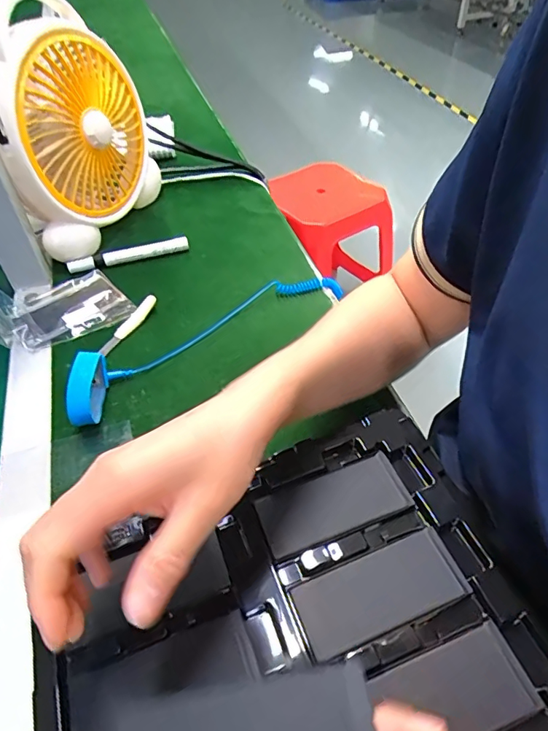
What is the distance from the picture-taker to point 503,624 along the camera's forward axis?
270 mm

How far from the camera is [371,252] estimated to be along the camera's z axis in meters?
1.495

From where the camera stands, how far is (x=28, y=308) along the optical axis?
0.525 m

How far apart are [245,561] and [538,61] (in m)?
0.309

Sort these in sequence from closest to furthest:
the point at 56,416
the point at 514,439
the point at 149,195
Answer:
the point at 514,439
the point at 56,416
the point at 149,195

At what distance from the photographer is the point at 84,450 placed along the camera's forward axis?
408 mm

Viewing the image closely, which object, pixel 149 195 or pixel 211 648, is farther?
pixel 149 195

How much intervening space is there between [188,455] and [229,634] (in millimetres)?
116

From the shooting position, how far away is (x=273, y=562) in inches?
11.94

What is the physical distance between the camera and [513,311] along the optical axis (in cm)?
23.1

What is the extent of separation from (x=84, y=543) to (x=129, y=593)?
3.0cm

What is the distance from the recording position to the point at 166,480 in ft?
0.751

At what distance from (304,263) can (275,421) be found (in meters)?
0.342

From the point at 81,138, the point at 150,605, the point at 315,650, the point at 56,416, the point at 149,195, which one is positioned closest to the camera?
the point at 150,605

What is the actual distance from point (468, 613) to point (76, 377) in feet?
1.088

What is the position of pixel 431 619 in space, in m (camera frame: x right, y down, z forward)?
(0.089, 0.145, 0.276)

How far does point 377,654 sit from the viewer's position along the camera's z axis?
265mm

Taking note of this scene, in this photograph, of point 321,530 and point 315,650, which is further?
point 321,530

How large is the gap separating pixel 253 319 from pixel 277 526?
247 mm

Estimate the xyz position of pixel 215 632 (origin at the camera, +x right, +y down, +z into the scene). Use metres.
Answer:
(-0.033, 0.152, 0.275)

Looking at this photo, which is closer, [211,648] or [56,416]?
[211,648]

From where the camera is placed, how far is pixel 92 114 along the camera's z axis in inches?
21.02

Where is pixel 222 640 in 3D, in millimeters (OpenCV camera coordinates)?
(-29, 154, 272)
